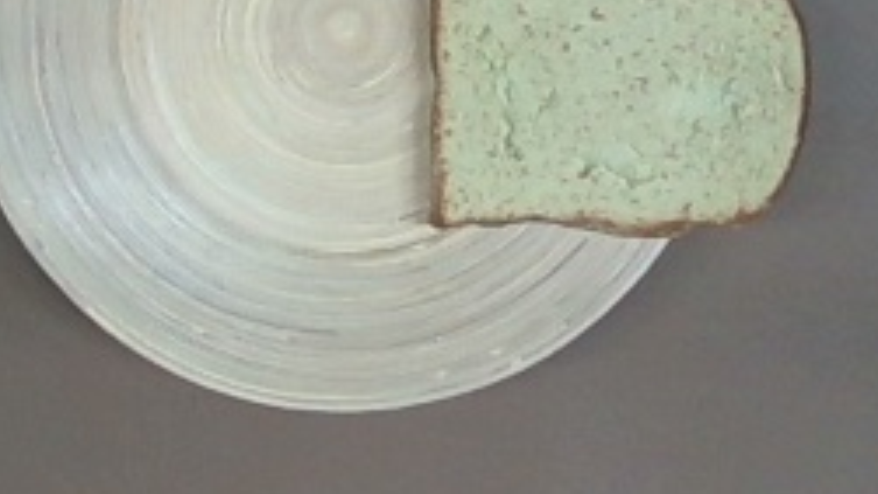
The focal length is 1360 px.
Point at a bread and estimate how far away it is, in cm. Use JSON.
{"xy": [613, 82], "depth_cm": 51.8}
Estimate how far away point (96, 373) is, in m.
0.595
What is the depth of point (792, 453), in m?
0.603
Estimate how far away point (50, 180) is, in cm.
54.2
